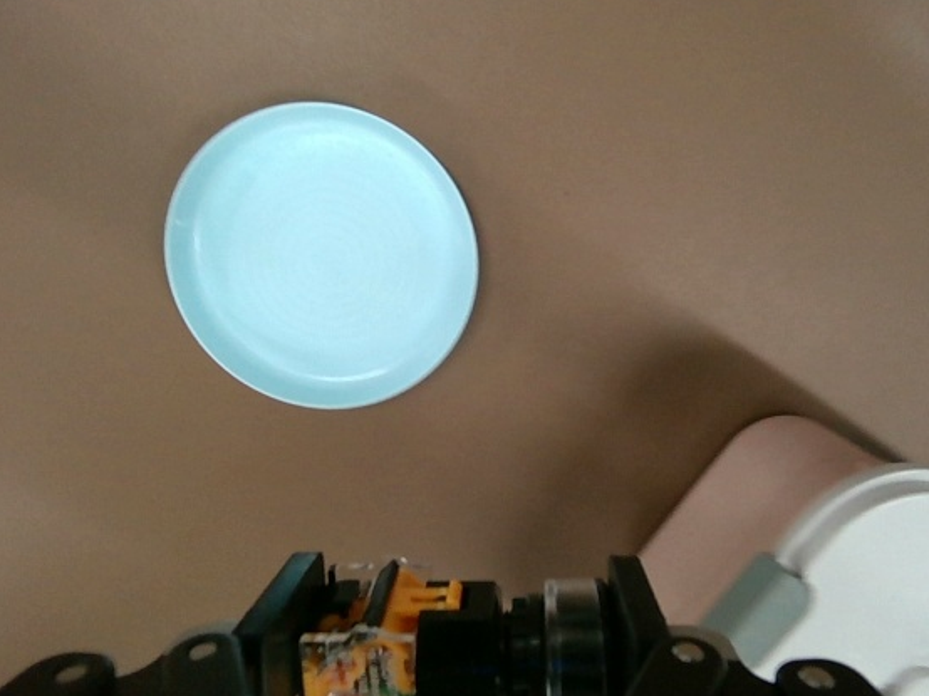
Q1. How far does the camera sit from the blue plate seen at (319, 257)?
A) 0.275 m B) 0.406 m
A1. B

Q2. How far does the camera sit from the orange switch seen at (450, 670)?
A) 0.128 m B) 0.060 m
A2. A

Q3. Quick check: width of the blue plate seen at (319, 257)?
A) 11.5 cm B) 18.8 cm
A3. B

